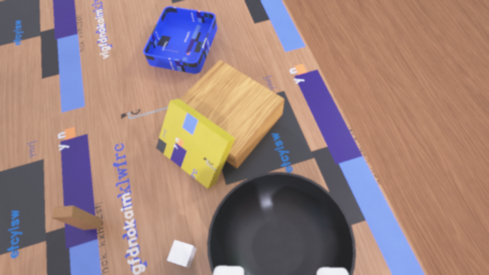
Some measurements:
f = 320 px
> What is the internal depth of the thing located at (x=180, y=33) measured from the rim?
2.4 cm
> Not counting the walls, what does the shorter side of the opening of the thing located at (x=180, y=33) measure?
8.7 cm
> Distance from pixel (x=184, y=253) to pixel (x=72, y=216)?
12.8 cm
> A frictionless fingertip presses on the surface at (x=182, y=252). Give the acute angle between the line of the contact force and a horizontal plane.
90 deg
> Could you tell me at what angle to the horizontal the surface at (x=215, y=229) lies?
70 deg
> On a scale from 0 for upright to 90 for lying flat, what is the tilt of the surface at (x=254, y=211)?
54 deg
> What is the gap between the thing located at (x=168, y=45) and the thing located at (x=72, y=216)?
24.7 cm
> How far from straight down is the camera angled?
26 deg
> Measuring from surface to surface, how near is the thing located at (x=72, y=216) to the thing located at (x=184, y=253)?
10.3 cm
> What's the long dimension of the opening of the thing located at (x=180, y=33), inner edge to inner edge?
10.3 cm
